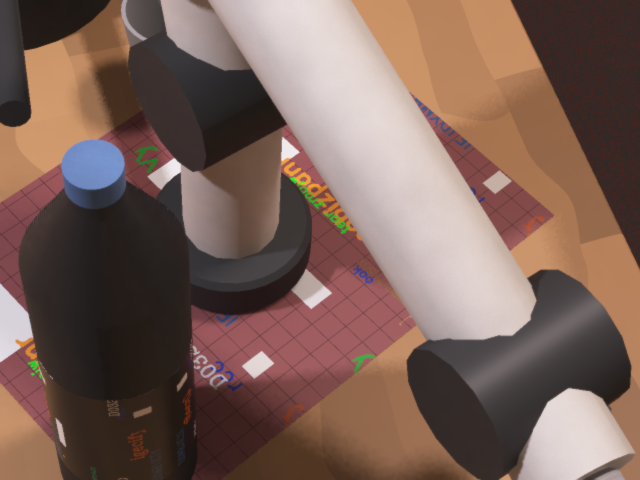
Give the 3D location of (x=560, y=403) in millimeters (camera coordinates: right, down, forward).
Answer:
(128, 87, 849)

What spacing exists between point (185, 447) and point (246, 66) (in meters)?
0.234

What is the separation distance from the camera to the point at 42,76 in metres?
1.192

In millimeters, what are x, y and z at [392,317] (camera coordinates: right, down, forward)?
(49, 53, 1088)

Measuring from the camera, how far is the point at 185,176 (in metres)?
1.018

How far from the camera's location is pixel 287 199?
3.596 ft

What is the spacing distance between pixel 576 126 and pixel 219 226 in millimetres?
1234

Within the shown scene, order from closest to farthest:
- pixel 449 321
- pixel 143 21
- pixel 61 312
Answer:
pixel 61 312, pixel 449 321, pixel 143 21

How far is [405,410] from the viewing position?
41.29 inches

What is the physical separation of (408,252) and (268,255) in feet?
0.765

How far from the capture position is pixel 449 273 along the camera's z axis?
849mm

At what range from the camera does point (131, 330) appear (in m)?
0.813

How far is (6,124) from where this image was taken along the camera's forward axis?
100.6 cm

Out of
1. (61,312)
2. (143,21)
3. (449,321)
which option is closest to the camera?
(61,312)

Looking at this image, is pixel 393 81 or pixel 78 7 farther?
pixel 78 7

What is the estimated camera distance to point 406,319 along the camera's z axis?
1.087m

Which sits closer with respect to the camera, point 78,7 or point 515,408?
point 515,408

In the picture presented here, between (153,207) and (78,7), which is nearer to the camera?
(153,207)

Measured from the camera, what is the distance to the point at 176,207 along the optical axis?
108.8cm

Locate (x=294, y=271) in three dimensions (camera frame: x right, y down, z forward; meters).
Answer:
(-0.017, 0.021, 1.077)

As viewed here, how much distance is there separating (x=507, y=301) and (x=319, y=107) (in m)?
0.144

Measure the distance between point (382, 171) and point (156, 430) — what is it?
20.5 cm

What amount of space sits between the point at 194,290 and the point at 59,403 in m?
0.190
